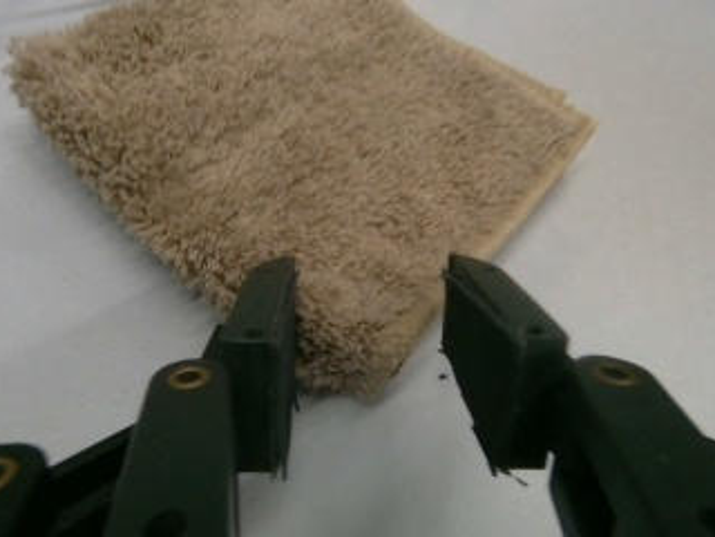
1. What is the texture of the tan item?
Fluffy, with a shaggy pile
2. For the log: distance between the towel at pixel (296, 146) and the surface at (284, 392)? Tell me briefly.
I'd say 7.3 centimetres.
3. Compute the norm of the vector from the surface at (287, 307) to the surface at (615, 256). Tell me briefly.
Roughly 13.0 centimetres in a straight line.
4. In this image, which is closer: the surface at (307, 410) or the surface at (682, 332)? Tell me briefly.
The surface at (307, 410) is closer.
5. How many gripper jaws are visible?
There are two gripper jaws.
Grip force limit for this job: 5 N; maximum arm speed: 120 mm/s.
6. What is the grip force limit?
5 N
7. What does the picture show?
A folded tan, fluffy cloth lies on a white surface, with the two dark jaws of a gripper around its near corner.
